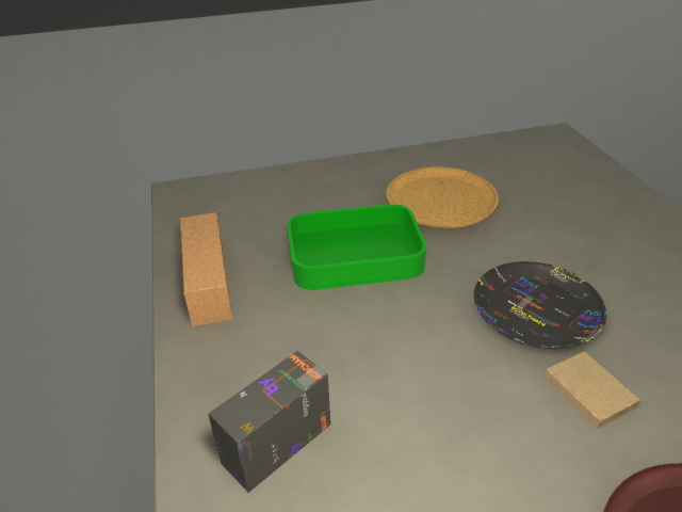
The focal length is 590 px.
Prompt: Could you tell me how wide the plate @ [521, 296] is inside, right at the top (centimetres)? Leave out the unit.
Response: 15.1

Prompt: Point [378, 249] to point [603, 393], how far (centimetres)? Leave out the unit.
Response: 34.7

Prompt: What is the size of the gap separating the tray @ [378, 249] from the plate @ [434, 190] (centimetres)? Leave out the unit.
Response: 0.5

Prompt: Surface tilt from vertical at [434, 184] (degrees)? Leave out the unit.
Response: 90

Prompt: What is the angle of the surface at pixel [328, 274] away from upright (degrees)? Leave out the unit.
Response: 0

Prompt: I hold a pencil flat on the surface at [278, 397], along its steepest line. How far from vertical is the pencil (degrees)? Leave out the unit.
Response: 90

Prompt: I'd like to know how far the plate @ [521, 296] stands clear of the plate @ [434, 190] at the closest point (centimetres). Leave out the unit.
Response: 10.4

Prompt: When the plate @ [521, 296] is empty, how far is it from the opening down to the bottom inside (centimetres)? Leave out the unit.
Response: 1.4

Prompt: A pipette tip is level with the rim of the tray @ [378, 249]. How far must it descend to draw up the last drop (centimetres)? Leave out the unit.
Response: 3.2

